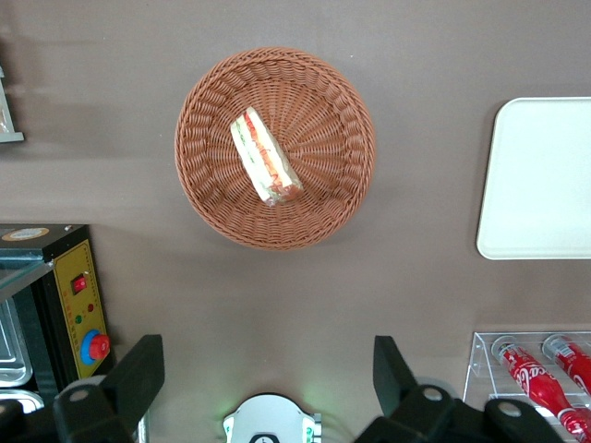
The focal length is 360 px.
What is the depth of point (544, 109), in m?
0.547
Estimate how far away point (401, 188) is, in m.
0.590
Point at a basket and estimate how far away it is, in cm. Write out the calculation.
Position in the image: (323, 120)
Edges: (274, 47), (274, 249)
Size in pixels = 249 − 47 = 202 px
Physical size ≈ 29.1 cm
Distance from the camera = focal length × physical size ÷ size in pixels = 360 × 29.1 ÷ 202 = 51.9 cm
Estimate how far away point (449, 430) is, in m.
0.095
